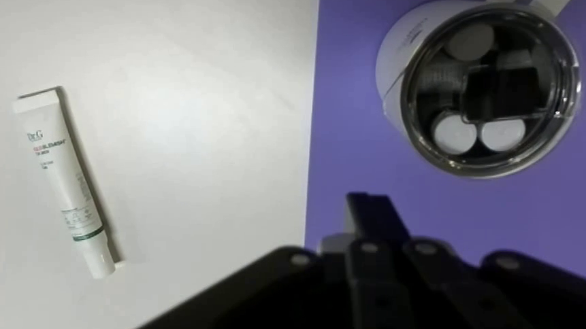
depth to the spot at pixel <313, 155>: 36.0 centimeters
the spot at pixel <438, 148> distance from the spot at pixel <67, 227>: 28.7 centimeters
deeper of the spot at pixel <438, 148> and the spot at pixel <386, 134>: the spot at pixel <386, 134>
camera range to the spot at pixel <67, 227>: 38.5 centimeters
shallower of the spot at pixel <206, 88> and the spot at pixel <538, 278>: the spot at pixel <538, 278>
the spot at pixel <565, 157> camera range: 35.7 centimeters
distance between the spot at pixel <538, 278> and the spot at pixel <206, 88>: 27.1 centimeters
